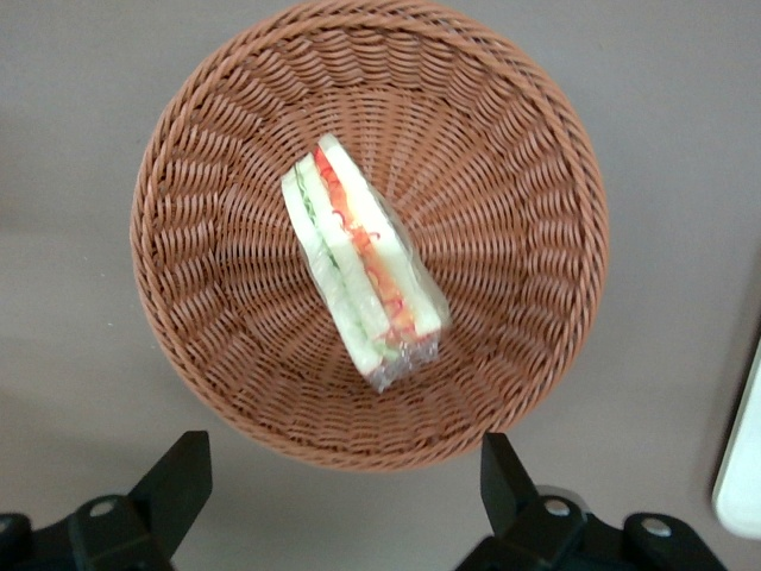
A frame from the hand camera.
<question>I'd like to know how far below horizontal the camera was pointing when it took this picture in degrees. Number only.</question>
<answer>77</answer>
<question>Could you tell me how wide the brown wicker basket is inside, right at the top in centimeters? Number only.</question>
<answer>27</answer>
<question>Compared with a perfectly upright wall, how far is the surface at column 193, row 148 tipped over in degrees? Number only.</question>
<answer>29</answer>
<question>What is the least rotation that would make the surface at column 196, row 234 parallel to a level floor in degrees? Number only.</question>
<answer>57</answer>
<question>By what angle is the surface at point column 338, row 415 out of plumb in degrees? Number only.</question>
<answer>30</answer>
